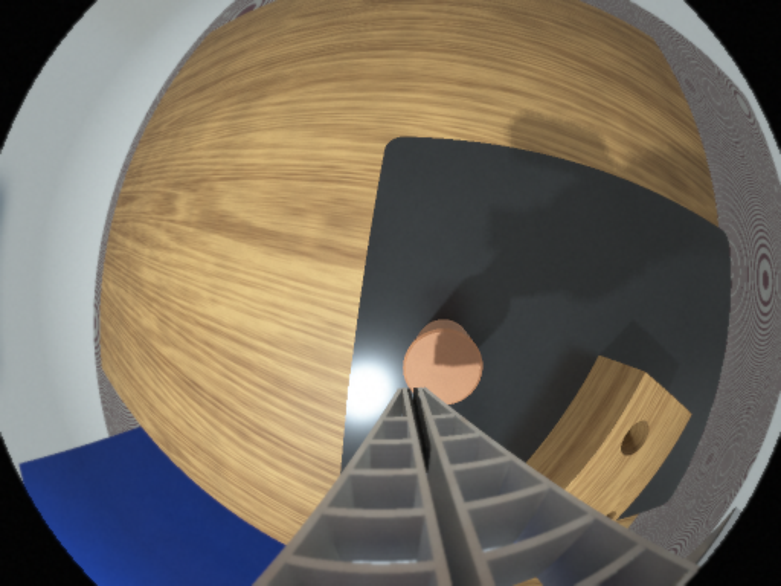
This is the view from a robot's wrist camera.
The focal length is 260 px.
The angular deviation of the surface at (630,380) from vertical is 1 deg.
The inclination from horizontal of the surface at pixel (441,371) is 0 deg.
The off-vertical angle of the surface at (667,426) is 90 deg.
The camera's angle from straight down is 12 deg.
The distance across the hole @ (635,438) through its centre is 2.6 centimetres.
